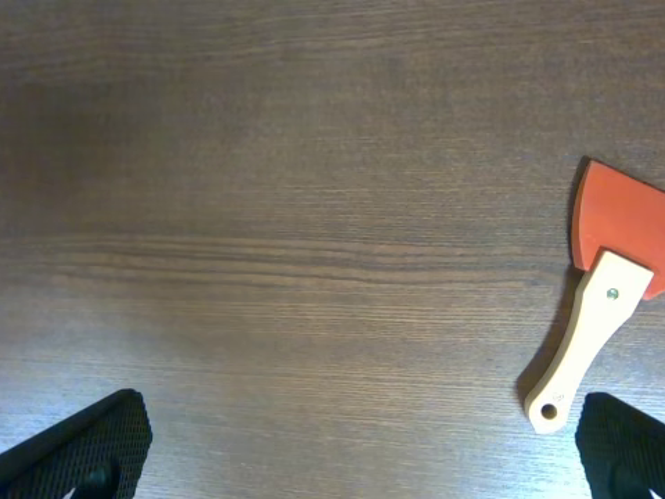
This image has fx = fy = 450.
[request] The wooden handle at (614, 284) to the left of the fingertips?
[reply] nope
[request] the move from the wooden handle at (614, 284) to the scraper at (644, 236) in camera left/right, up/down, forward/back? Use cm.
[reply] right: 2 cm, then up: 3 cm, then forward: 0 cm
